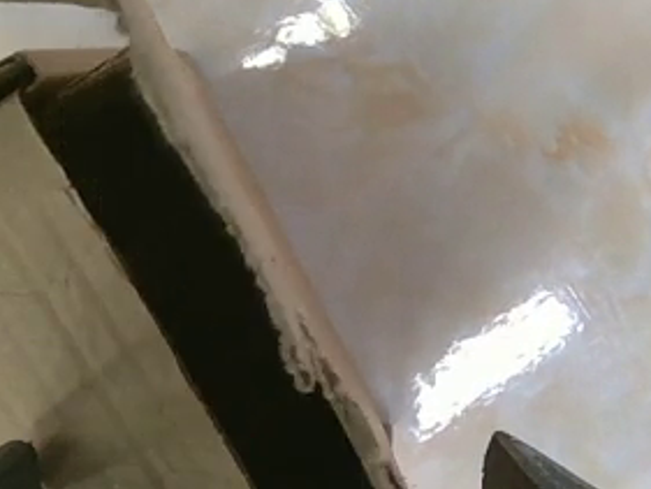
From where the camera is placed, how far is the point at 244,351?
15.9 cm

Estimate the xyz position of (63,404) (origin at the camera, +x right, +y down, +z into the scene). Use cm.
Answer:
(-4.2, 2.6, 14.2)

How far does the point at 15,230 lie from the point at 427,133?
122 mm

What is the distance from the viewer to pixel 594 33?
22.6cm

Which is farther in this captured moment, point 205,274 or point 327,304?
point 327,304

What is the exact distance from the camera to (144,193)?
0.497 feet

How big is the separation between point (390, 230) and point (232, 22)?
6.5cm

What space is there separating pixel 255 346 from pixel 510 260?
9.8 cm

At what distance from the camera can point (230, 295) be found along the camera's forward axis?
15.9cm

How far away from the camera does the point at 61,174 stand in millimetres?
136

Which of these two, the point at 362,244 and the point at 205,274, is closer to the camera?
the point at 205,274

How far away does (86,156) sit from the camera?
0.480ft

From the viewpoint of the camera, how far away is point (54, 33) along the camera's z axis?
0.762 ft

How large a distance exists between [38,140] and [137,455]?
0.051 metres

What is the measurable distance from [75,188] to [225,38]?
104 mm

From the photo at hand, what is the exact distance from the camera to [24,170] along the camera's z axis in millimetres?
135

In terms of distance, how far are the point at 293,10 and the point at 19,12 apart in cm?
6.9

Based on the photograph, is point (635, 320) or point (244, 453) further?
point (635, 320)

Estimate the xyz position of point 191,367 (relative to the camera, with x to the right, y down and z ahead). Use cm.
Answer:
(-2.3, 2.1, 15.5)

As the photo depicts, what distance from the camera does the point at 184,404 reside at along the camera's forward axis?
0.140m

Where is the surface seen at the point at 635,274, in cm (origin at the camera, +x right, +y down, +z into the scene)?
(7.9, 0.8, 23.6)
